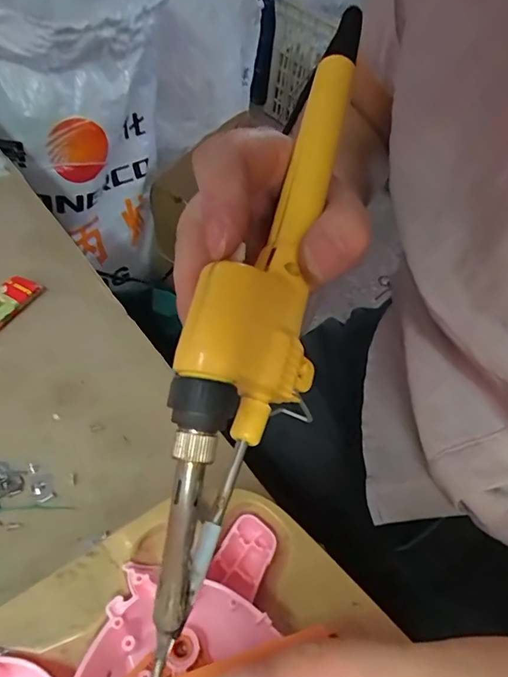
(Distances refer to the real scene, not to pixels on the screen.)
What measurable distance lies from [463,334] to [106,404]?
0.192 metres

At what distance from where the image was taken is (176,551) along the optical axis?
0.125 metres

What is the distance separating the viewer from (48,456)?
0.244 metres

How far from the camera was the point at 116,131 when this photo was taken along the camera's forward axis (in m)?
0.654

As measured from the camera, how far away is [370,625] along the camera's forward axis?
0.182m

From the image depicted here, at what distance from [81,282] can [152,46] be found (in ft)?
1.543

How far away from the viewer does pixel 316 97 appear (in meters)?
0.183

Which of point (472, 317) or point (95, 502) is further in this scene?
point (95, 502)

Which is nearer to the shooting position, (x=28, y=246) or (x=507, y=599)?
(x=507, y=599)

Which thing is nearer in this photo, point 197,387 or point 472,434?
point 197,387

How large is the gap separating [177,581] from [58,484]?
138 mm

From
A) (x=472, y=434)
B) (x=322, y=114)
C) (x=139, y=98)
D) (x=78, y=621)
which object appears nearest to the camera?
(x=78, y=621)

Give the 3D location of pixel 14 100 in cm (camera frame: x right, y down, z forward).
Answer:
(-29.4, -29.2, 57.5)

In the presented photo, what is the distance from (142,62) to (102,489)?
59.9 centimetres

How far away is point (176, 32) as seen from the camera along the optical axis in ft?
2.591

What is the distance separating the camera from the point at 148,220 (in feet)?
2.646

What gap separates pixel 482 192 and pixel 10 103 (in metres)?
0.596

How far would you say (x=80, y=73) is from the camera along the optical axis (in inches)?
22.69

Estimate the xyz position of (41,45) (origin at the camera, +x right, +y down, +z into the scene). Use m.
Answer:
(-0.252, -0.347, 0.558)

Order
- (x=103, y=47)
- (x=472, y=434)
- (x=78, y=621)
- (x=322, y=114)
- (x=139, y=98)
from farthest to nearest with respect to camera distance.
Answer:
1. (x=139, y=98)
2. (x=103, y=47)
3. (x=472, y=434)
4. (x=322, y=114)
5. (x=78, y=621)

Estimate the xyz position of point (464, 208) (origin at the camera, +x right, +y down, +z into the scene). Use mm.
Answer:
(91, -57, 205)

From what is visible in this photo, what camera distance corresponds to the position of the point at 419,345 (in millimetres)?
265

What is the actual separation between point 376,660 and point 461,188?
0.184m
